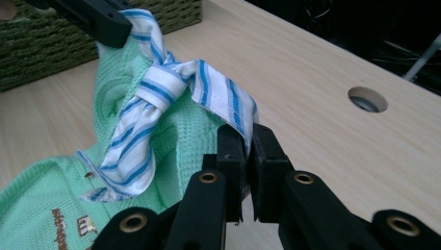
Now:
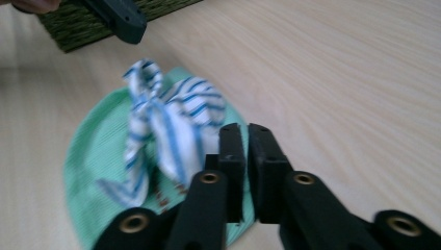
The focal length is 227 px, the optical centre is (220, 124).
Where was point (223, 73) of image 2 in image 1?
hidden
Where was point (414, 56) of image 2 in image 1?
[316, 129]
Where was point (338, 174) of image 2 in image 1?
out of view
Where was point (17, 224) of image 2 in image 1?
out of view
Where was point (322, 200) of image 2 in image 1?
on the gripper
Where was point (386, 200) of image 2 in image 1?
out of view
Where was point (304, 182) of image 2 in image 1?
on the gripper
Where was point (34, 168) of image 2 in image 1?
out of view
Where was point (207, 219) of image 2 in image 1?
on the gripper
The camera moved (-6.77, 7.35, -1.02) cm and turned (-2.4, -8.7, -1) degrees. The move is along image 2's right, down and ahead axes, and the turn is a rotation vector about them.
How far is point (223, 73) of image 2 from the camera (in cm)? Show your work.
Same point in image 1: hidden, so can't triangulate
Estimated depth ≈ 25.7 cm
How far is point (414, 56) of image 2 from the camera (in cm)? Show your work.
Same point in image 1: (316, 129)
Lens distortion: small
With the camera's turn undone = (316, 129) rotated by (2.4, 8.7, 1) degrees = (360, 122)
Parallax in y = 122 - 56 = 66 px
Pixels from centre = 122 - 124 = -2 px
Depth = (focal length · move down - pixels from centre · move ahead) / parallax = (227 · 7.35 - (-2) · (-1.02)) / 66 = (1668.45 - 2.04) / 66 = 1666.41 / 66 = 25.2 cm
